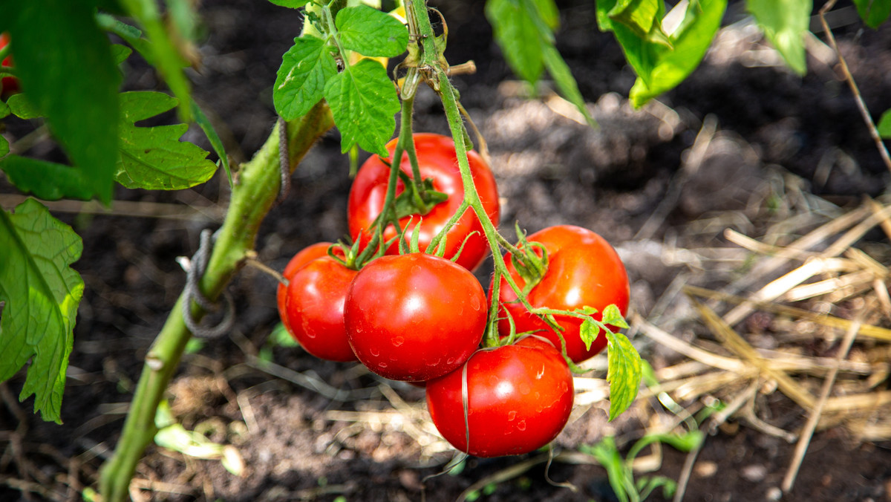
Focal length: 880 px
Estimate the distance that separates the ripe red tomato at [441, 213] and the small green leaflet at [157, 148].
It comes to 135 mm.
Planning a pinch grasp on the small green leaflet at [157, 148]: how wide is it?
My estimate is 37 mm.
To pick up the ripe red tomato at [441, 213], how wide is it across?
Around 72 mm, I'd say.
